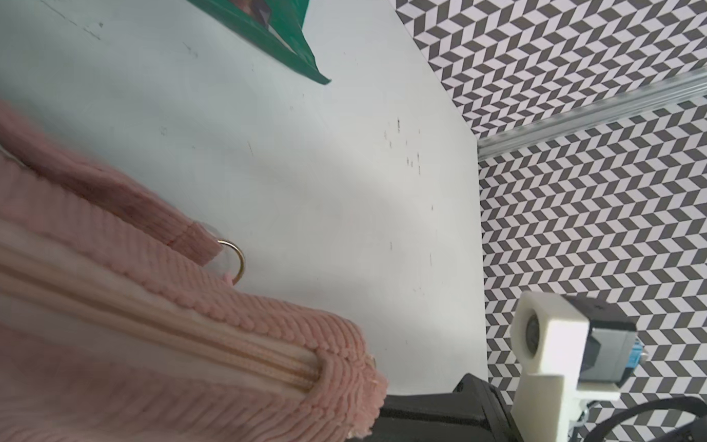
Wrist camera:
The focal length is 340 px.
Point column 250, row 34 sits 0.286 metres from the camera.
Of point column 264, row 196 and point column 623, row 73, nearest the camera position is point column 264, row 196.
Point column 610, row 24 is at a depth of 0.545 metres.
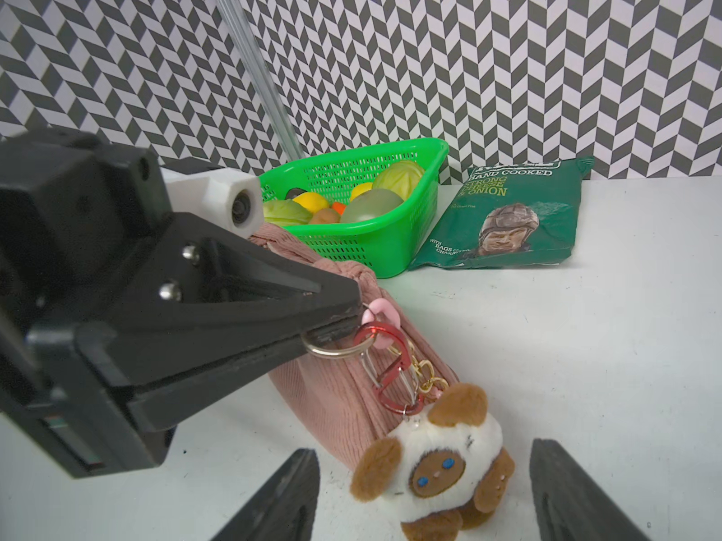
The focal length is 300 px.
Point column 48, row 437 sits 0.103 metres from the camera.
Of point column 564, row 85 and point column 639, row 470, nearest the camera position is point column 639, row 470.
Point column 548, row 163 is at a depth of 0.389 metres.
